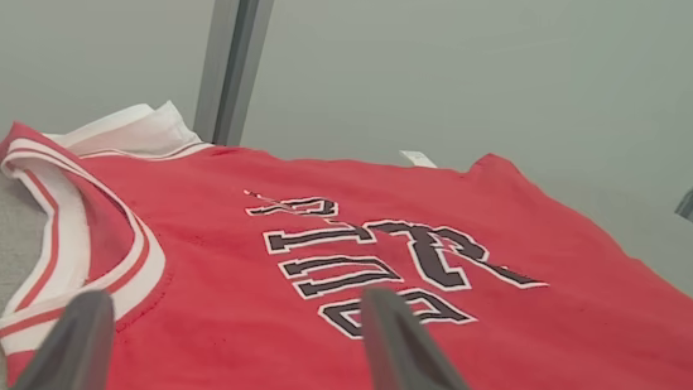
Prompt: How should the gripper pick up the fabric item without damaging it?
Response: Pinch a loose fold gently

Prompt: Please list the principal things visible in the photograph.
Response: Sports jersey, gripper fingers, pale panels, grey strip

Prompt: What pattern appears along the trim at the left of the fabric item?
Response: Red and white stripes

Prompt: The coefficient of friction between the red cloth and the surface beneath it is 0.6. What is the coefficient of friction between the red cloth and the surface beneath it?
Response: The coefficient of friction is 0.6.

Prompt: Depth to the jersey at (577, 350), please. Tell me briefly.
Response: It's 31.7 centimeters away.

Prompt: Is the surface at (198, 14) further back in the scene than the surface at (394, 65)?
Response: no

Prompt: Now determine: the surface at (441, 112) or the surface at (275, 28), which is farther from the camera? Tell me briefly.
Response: The surface at (441, 112) is farther.

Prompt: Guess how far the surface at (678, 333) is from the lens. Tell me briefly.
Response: 34.2 centimeters or so.

